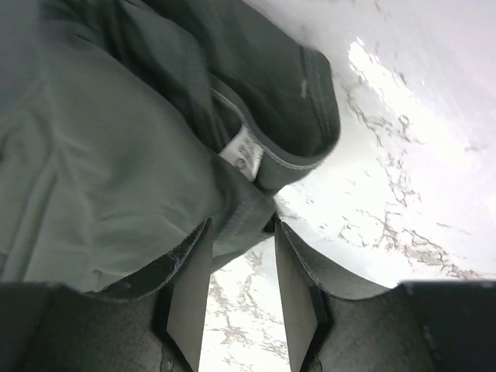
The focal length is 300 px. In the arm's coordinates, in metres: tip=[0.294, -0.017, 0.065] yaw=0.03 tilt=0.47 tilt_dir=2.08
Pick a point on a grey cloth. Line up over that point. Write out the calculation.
Grey cloth: at (145, 87)
Where the gripper would land: (256, 196)
Offset right in the picture ≈ -0.055 m
Offset up in the picture ≈ 0.063 m
Picture right, in the arm's axes = (cos(yaw), sin(yaw)) = (cos(0.03), sin(0.03)) = (1.000, 0.030)
Picture up, in the arm's axes = (-sin(yaw), cos(yaw)) = (-0.030, 1.000)
Move = offset right × picture right + offset up × picture up = -0.055 × (1.000, 0.030) + 0.063 × (-0.030, 1.000) = (-0.057, 0.061) m
New position = tip + move = (0.294, -0.017) + (-0.057, 0.061) = (0.237, 0.044) m
Length of the move = √((-0.057)² + 0.061²) = 0.083 m
Already lined up (within 0.02 m)? 0.083 ≥ 0.02, so no
